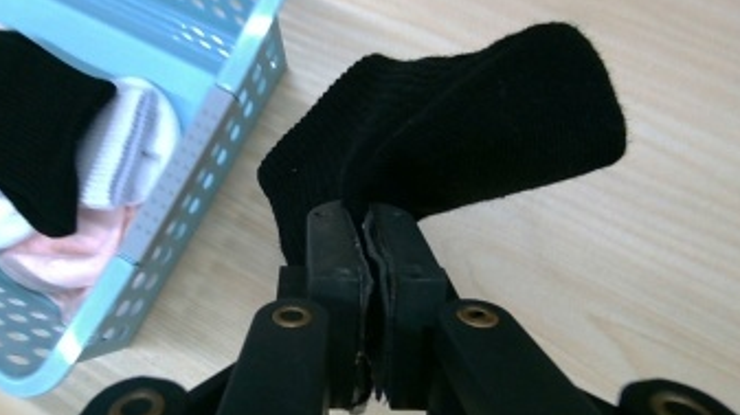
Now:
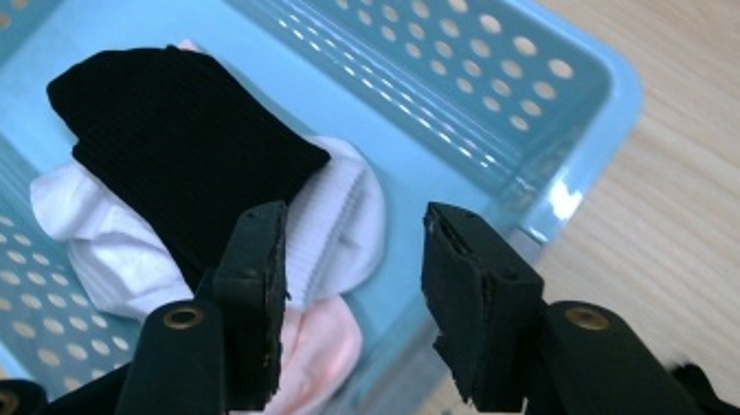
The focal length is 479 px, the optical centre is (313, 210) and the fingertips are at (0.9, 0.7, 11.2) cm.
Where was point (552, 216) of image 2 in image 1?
[235, 68]
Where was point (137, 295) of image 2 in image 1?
out of view
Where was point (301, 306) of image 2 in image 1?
[110, 205]
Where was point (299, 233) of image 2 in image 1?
[101, 150]
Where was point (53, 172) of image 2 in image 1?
out of view
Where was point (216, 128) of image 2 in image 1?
[19, 82]
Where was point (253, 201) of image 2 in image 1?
[58, 132]
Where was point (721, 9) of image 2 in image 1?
out of view
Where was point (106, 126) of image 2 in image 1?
out of view
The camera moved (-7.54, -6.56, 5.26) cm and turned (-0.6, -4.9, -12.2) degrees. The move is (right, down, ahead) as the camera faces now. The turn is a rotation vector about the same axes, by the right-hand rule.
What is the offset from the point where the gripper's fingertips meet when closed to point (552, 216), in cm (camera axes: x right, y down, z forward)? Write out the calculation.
Same point in image 1: (235, 68)
Lens distortion: small
Corrected for the turn = (235, 68) rotated by (0.6, 4.9, 12.2) degrees = (308, 55)
Shift in x = 308 - 552 = -244 px
Pixels from centre = 308 - 313 = -5 px
Depth = (focal length * move right - pixels from centre * move ahead) / shift = (479 * (-7.54) - (-5) * 5.26) / (-244) = (-3611.66 - (-26.3)) / (-244) = -3585.36 / (-244) = 14.7 cm
Right of the camera = (x - centre x) * depth / focal length = (552 - 313) * 14.7 / 479 = 7.3 cm
Down from the camera = (y - centre y) * depth / focal length = (216 - 210) * 14.7 / 479 = 0.2 cm
From the fingertips = (right, down, depth) - fingertips = (7.3, 0.2, 14.7) - (0.9, 0.7, 11.2) = (6.4, -0.5, 3.5) cm
If I closed now, would that point be between the fingertips? no
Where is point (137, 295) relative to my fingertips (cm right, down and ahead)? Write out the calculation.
Same point in image 1: out of view, so can't triangulate
Depth: about 22.2 cm
Right of the camera = (x - centre x) * depth / focal length = (137 - 313) * 22.2 / 479 = -8.2 cm
Down from the camera = (y - centre y) * depth / focal length = (295 - 210) * 22.2 / 479 = 3.9 cm
From the fingertips = (right, down, depth) - fingertips = (-8.2, 3.9, 22.2) - (0.9, 0.7, 11.2) = (-9.1, 3.2, 11.0) cm
If I closed now, would that point be between the fingertips? no
